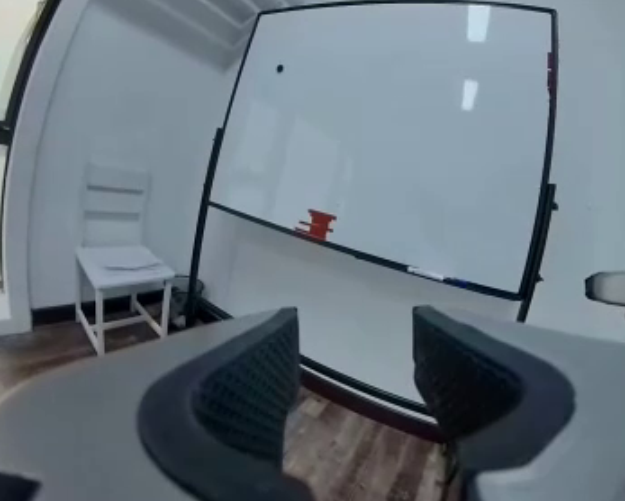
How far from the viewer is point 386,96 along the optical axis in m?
0.74

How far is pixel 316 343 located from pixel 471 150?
109.4cm

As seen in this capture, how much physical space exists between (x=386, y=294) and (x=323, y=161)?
62.0 centimetres

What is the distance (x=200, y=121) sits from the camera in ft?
5.14

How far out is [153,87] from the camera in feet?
4.09

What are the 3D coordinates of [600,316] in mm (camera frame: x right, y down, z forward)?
(1045, 329, 715)

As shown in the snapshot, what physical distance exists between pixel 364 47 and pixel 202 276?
1.55 metres

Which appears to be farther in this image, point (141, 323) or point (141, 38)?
point (141, 323)

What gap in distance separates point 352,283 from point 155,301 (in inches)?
52.47

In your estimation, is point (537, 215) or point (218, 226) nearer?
point (537, 215)

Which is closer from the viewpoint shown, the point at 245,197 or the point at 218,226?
the point at 245,197

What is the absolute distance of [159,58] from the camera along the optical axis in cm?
119.0

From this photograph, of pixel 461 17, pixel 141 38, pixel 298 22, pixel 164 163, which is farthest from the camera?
pixel 164 163

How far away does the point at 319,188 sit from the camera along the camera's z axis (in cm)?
89.1

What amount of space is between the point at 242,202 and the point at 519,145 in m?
0.98

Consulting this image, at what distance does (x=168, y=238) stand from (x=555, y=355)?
1.89 m

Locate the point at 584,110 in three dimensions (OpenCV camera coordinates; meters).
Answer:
(1.033, -0.474, 0.631)

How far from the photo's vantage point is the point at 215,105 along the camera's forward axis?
1603 mm

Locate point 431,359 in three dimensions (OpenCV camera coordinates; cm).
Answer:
(3.8, 3.8, 8.7)

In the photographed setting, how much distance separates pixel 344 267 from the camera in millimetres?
1224

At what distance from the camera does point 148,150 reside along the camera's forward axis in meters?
1.38

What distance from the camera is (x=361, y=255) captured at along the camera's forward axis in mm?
844

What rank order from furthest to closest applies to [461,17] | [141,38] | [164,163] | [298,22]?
[164,163], [141,38], [298,22], [461,17]
